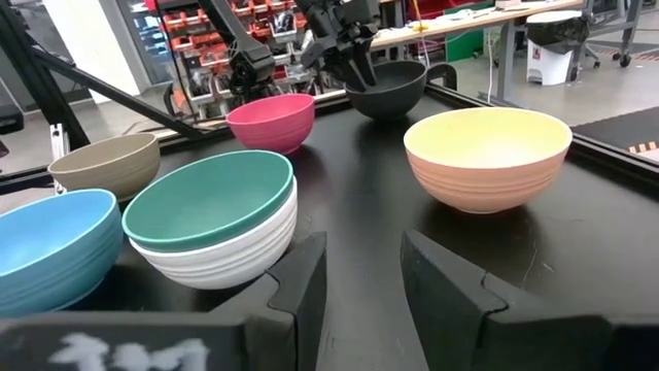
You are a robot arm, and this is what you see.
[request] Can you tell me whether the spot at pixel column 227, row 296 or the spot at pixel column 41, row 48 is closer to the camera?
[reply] the spot at pixel column 227, row 296
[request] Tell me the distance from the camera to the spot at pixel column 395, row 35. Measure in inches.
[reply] ~102.5 inches
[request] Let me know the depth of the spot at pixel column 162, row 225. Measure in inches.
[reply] ~12.5 inches
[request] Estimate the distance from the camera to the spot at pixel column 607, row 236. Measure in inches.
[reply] ~11.1 inches
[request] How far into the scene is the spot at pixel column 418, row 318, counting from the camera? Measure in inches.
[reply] ~3.5 inches
